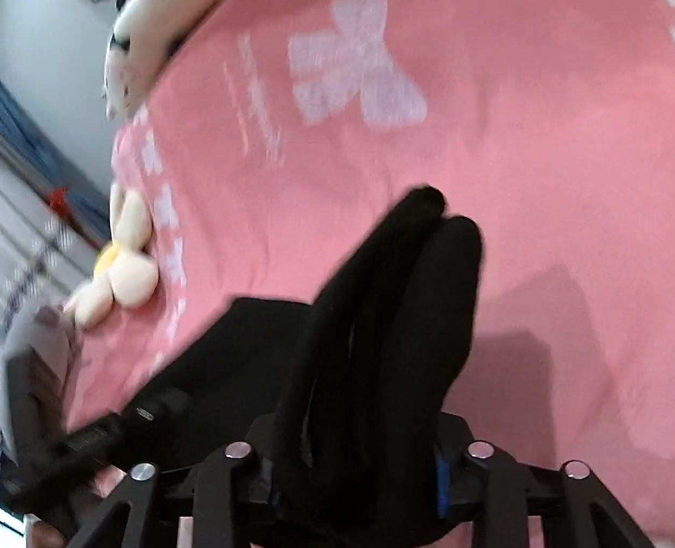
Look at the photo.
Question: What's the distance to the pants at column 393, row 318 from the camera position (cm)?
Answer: 10.7 centimetres.

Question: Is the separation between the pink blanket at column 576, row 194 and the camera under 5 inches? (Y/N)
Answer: N.

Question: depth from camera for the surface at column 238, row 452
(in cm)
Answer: 7.4 centimetres.

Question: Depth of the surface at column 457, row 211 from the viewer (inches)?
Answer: 14.2 inches.

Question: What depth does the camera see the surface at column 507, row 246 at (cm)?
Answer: 26.7 centimetres.

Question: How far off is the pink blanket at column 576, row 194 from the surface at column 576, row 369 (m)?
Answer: 0.173 metres.

